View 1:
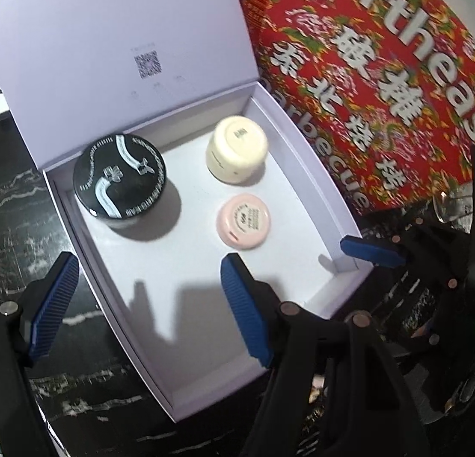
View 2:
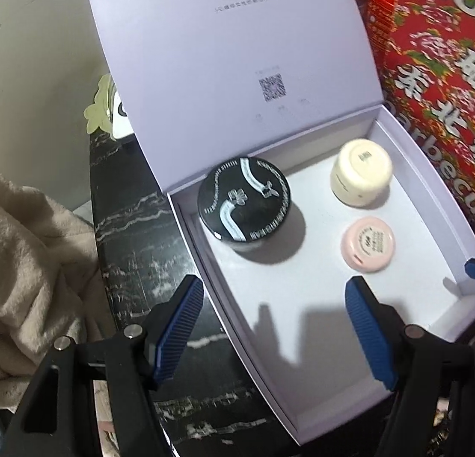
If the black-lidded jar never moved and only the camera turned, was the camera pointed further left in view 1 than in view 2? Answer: No.
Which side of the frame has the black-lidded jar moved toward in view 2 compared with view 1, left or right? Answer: Right.
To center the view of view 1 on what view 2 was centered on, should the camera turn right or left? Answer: Left.
